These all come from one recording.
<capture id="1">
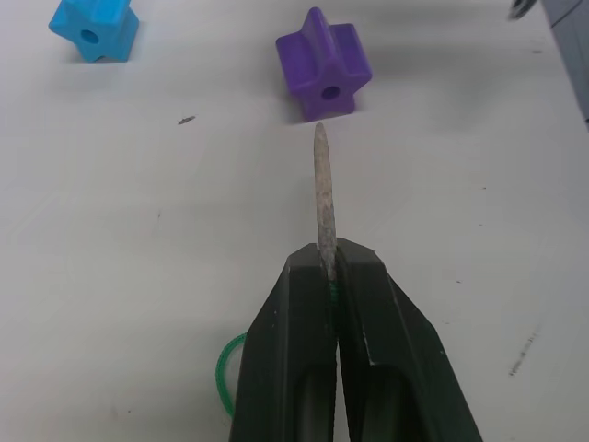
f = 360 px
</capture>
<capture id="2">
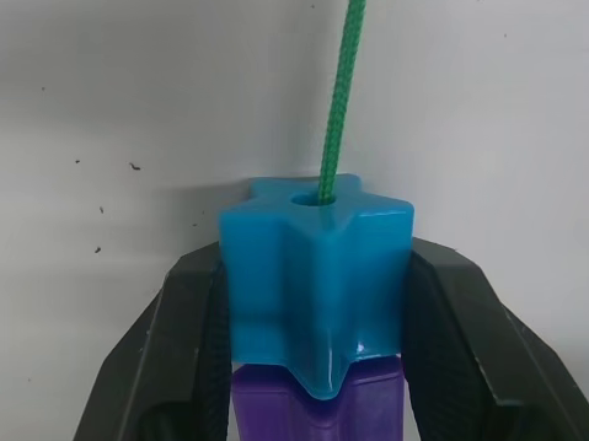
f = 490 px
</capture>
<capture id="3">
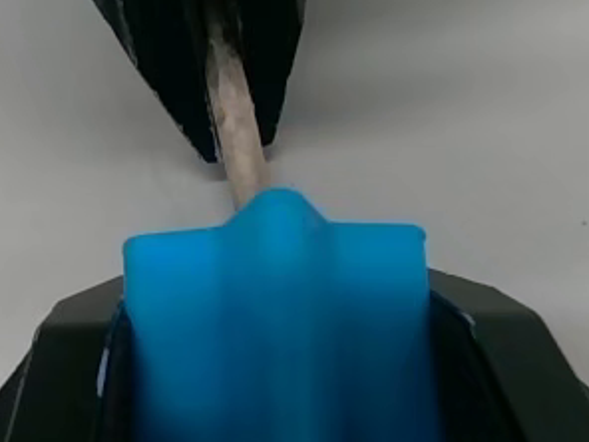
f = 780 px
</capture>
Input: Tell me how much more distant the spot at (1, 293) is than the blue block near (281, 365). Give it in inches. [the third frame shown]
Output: 1.0 inches
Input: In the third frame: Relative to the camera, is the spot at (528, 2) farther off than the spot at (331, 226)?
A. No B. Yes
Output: B
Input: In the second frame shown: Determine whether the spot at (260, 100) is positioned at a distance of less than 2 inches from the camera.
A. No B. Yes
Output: A
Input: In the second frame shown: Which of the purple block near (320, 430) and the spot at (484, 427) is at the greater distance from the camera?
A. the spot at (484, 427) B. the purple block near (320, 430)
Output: B
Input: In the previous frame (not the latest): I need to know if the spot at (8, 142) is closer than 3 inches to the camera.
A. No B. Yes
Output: A
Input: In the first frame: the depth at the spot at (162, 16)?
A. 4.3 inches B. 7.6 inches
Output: B
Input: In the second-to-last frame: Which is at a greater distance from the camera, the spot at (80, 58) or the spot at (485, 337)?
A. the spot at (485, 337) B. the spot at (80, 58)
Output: B
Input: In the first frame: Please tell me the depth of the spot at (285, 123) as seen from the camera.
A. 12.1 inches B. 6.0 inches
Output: B
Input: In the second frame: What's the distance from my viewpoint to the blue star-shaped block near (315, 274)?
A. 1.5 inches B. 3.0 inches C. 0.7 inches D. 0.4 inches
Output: B
